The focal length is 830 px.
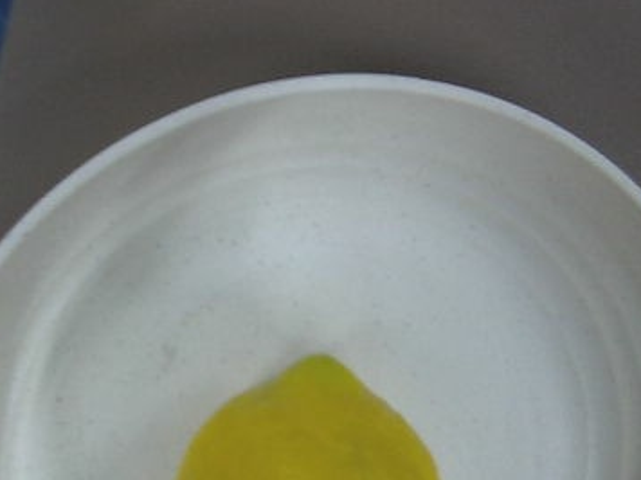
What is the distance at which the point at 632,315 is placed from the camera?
212 mm

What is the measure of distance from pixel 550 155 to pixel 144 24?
9.7 cm

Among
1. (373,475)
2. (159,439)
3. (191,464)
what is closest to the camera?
(373,475)

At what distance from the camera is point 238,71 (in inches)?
7.84

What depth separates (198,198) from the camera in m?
0.193

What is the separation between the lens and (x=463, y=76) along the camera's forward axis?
0.209m

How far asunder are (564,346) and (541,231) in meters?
0.032

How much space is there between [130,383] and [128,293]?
0.074 feet

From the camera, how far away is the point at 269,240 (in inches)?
7.89

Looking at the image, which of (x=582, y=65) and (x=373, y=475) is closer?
(x=373, y=475)

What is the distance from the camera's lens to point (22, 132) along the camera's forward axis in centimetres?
19.1

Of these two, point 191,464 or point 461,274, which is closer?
point 191,464

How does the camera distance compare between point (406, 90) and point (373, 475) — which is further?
point (406, 90)

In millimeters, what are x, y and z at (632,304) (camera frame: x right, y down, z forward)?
(76, 16, 210)

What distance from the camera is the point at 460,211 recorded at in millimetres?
206

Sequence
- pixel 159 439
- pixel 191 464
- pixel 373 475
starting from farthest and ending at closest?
pixel 159 439, pixel 191 464, pixel 373 475

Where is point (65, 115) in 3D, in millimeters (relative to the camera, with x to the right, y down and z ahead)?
(-59, -29, 192)

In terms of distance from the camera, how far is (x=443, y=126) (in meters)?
0.193

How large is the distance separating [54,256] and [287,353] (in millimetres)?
62

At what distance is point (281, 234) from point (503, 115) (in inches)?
2.22

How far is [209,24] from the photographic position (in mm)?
196

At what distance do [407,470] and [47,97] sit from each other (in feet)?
0.380

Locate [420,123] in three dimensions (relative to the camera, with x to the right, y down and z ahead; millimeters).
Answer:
(22, -26, 192)
